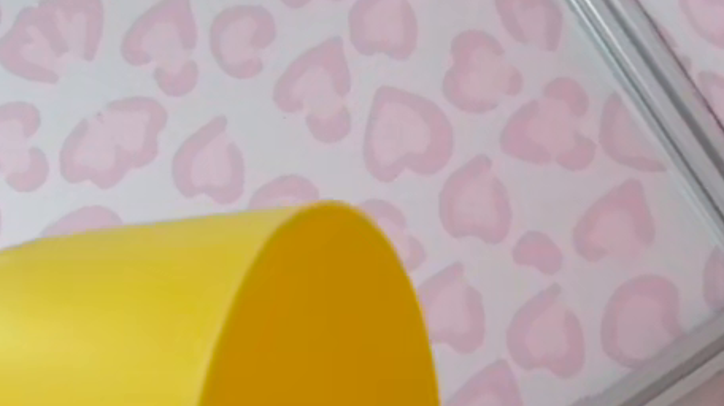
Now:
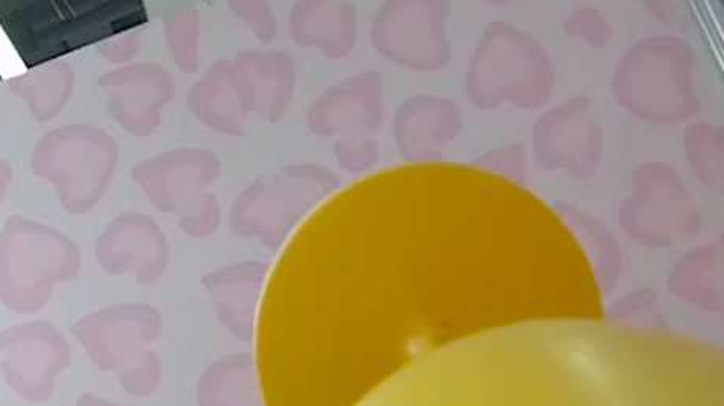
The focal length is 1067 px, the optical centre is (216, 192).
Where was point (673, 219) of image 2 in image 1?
[496, 82]
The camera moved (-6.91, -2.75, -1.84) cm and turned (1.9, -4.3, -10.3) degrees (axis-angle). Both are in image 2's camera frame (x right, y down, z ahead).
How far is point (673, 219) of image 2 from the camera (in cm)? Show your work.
Same point in image 1: (496, 82)
Lens distortion: small
With the camera's turn undone = (496, 82) rotated by (-1.9, 4.3, 10.3) degrees = (595, 175)
Parallax in x = 595 - 673 = -78 px
Pixels from centre = 595 - 216 = 379 px
Depth = (focal length * move right - pixels from centre * move ahead) / parallax = (1067 * (-6.91) - 379 * (-1.84)) / (-78) = (-7372.97 - (-697.36)) / (-78) = -6675.61 / (-78) = 85.6 cm
